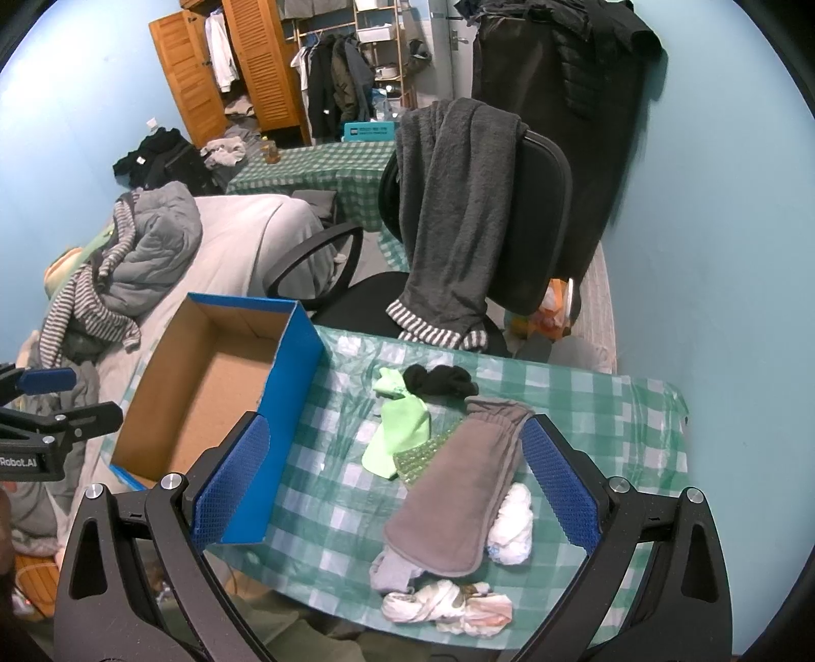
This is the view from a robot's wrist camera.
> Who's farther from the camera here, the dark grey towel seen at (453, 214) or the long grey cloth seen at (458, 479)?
the dark grey towel
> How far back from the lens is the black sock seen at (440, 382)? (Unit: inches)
about 14.9 in
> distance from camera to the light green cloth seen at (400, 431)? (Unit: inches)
about 14.6 in
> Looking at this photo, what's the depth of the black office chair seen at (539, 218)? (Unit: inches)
about 18.9 in
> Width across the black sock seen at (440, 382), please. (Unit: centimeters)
about 4.3 cm
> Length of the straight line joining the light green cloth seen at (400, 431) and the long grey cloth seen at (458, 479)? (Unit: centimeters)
about 10.4 cm
